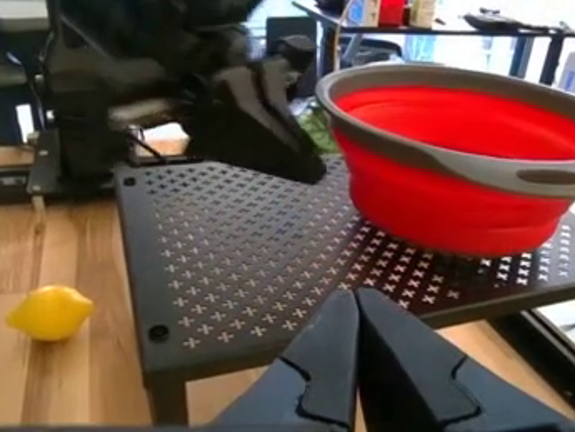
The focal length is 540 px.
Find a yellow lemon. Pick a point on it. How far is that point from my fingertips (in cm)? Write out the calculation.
Where the fingertips would meet: at (363, 309), depth ≈ 10.9 cm
Yellow lemon: at (54, 309), depth ≈ 42.1 cm
Ahead = object depth - fingertip depth = 42.1 - 10.9 = 31.2 cm
Right of the fingertips ≈ -21.0 cm
Down from the fingertips ≈ 5.3 cm
Total distance = sqrt(ahead^2 + right^2 + down^2) = sqrt(31.2^2 + (-21.0)^2 + 5.3^2) = 38.0 cm
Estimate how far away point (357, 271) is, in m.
0.314
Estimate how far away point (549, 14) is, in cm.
285.9
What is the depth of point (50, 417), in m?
0.372
